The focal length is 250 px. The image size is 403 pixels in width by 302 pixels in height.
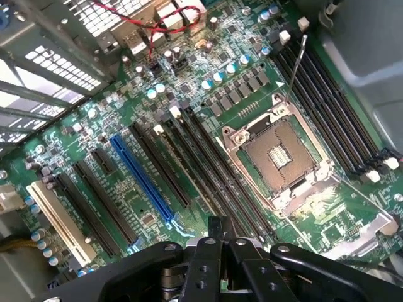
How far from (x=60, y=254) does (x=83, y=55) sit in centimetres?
17.9

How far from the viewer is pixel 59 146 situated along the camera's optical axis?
22.8cm

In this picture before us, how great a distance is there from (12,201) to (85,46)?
0.488 ft

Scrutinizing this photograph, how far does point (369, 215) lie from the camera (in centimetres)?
23.6

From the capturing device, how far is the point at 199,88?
0.751 feet

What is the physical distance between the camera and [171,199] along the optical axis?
0.232 meters

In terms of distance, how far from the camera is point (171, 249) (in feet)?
0.339

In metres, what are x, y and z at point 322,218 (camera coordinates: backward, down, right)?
(-0.235, 0.062, 0.116)

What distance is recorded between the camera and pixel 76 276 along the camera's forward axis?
0.226m

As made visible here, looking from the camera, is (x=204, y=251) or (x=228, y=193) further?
(x=228, y=193)

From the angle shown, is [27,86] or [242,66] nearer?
[27,86]

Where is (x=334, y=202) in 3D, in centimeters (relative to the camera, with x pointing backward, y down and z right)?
(-23.4, 4.7, 12.7)

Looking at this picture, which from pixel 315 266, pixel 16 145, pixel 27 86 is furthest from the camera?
pixel 16 145

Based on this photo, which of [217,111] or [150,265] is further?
[217,111]

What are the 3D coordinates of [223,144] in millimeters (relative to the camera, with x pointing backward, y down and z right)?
(-231, -8, 21)

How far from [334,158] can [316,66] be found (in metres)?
0.089

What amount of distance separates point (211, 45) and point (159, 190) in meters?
0.140

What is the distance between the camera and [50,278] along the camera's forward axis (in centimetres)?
22.3

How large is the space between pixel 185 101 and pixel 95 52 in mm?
85

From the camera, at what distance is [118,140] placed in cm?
22.0

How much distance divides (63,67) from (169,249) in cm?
13.5

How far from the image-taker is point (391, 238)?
0.237 meters

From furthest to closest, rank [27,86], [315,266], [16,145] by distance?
[16,145] → [27,86] → [315,266]
